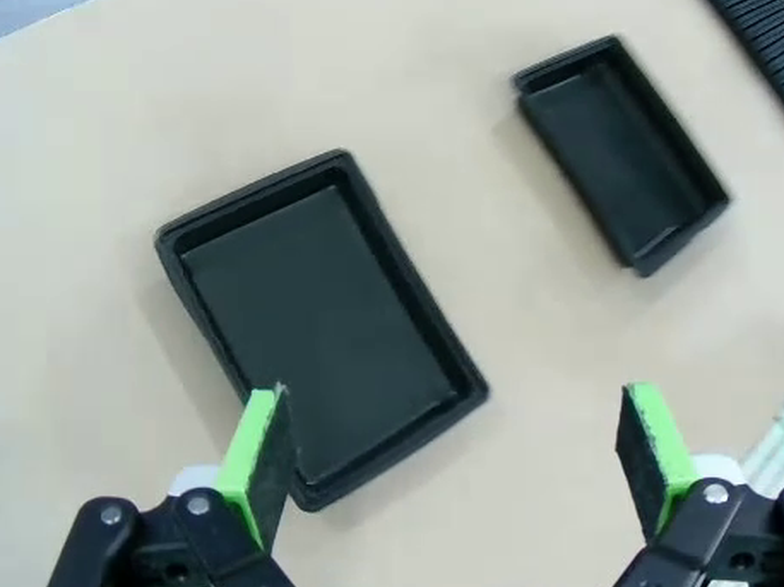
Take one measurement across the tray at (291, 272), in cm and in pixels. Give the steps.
True size ≈ 18.8 cm
Opposite edges: (247, 189), (400, 458)
Apparent size = sqrt((400 - 247)^2 + (458 - 189)^2) = 309 px
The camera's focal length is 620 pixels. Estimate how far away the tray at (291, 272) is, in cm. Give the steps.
Distance from the camera = focal length * true size / apparent size = 620 * 18.8 / 309 = 37.7 cm
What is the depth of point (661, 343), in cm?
47.1
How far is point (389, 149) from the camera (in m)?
0.45
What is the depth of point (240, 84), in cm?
42.3
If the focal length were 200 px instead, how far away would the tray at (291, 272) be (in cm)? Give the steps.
Distance from the camera = focal length * true size / apparent size = 200 * 18.8 / 309 = 12.2 cm
